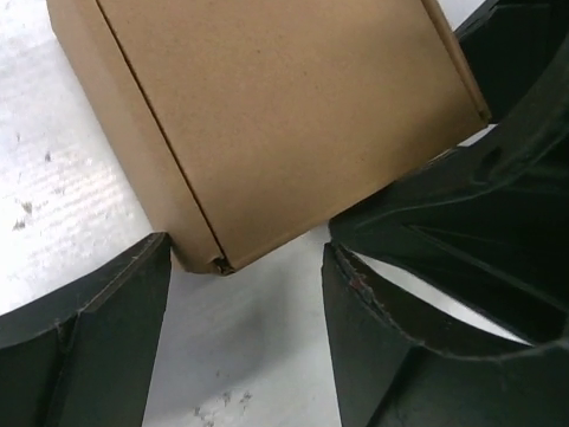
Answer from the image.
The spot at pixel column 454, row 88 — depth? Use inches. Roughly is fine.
6 in.
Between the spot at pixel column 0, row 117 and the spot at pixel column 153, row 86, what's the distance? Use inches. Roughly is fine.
3 in.
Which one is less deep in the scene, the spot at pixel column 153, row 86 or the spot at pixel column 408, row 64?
The spot at pixel column 153, row 86.
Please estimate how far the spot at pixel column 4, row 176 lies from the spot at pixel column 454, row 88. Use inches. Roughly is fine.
6 in.
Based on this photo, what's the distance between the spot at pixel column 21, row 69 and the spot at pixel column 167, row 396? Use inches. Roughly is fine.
5 in.
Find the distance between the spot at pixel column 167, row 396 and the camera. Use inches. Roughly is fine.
7 in.
